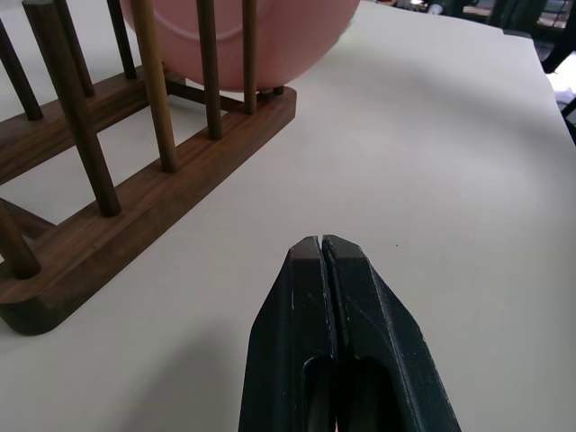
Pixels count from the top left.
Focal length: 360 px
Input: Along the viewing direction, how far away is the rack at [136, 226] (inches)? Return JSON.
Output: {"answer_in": 5.9}
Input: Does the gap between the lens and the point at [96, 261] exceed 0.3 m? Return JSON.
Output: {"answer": false}
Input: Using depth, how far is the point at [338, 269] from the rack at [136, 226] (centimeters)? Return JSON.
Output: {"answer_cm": 10.4}
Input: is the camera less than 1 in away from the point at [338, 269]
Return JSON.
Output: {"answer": false}
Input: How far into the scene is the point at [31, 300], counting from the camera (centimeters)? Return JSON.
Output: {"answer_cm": 11.7}
